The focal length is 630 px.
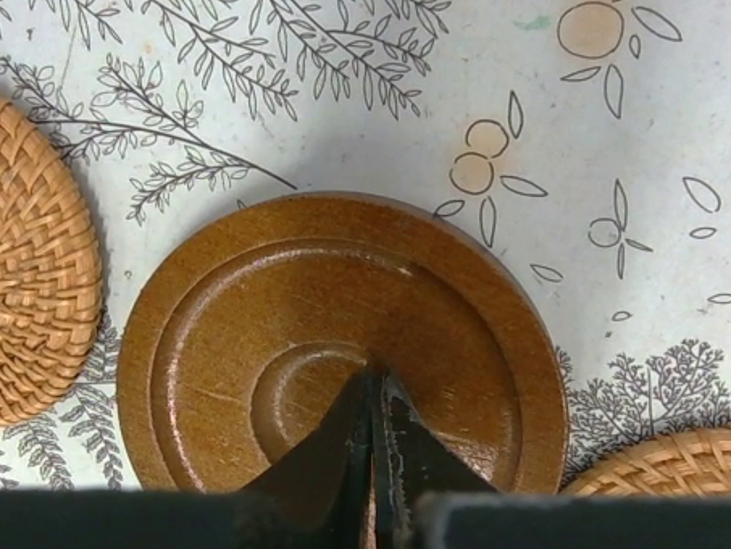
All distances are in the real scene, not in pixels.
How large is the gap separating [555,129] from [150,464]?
126 mm

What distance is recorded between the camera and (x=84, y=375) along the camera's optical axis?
0.558ft

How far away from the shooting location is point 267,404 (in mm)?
154

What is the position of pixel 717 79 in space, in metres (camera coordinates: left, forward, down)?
(-0.070, 0.126, -0.039)

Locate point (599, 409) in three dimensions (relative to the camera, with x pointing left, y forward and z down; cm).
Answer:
(-5.5, 14.5, 3.2)

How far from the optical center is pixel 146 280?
0.160 meters

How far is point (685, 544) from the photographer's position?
30 millimetres

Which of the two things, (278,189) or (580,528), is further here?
(278,189)

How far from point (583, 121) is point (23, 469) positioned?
0.581ft

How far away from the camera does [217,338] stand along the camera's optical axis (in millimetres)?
150

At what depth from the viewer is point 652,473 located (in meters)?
0.141

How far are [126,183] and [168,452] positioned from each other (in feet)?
0.223

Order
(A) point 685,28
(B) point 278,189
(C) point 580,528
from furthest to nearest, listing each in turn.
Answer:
(B) point 278,189 > (A) point 685,28 > (C) point 580,528

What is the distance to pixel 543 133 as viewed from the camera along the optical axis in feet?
0.440

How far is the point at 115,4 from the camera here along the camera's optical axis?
0.476ft

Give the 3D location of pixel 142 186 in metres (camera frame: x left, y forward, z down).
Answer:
(0.054, 0.154, -0.021)

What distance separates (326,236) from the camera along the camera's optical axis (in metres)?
0.138

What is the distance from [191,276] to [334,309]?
0.110ft

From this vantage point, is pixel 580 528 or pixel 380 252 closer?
pixel 580 528

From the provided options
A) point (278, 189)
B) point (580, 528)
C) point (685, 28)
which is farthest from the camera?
point (278, 189)

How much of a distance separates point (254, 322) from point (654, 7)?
0.351 ft

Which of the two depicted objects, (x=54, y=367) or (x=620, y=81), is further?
(x=54, y=367)

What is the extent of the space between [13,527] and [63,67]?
0.471 ft
